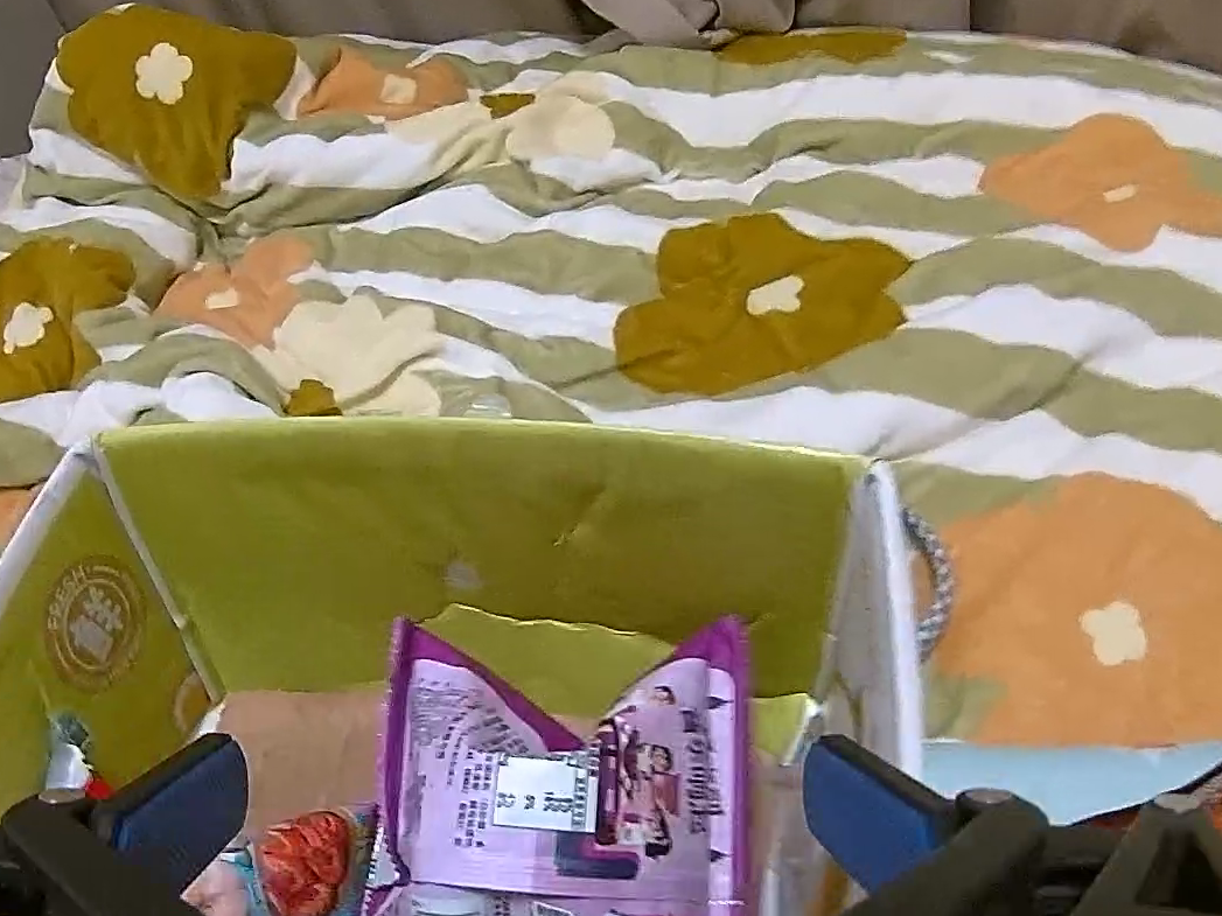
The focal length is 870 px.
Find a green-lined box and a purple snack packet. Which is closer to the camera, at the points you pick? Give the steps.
Green-lined box: pixel (388, 518), depth ~ 26.5 cm
Purple snack packet: pixel (565, 812), depth ~ 20.3 cm
Depths: 20.3 < 26.5
Closer to the camera: purple snack packet
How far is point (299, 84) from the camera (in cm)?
94.5
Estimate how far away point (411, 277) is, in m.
0.805
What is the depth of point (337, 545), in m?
0.277
